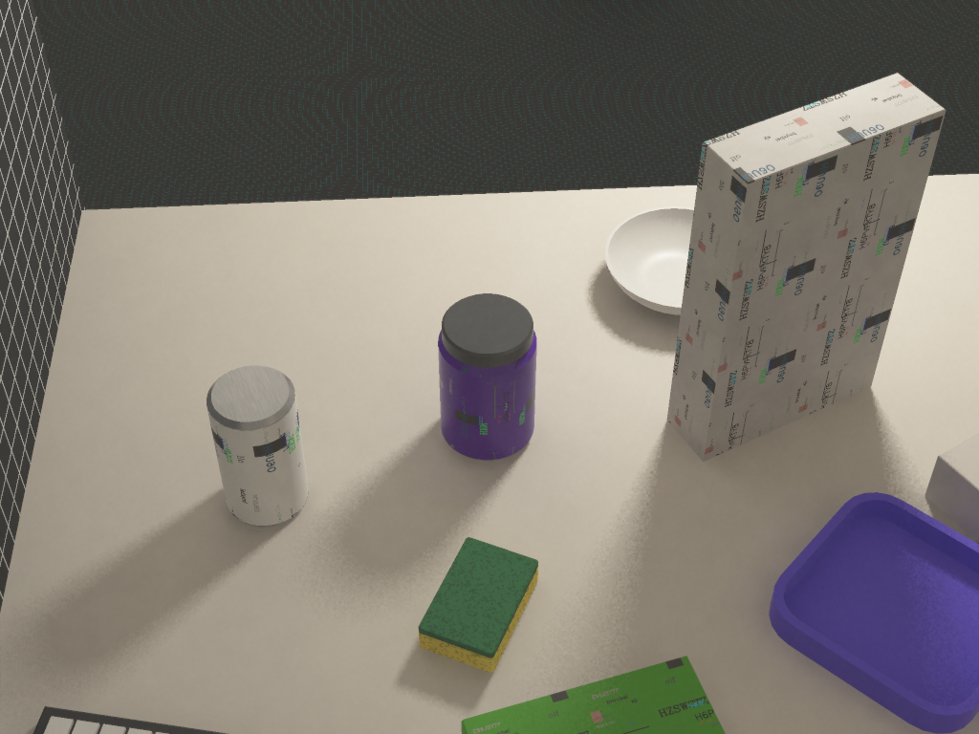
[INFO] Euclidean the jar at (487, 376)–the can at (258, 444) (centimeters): 18.2
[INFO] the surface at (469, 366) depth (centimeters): 113.0
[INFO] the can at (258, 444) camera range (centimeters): 108.4
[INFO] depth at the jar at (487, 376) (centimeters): 112.8
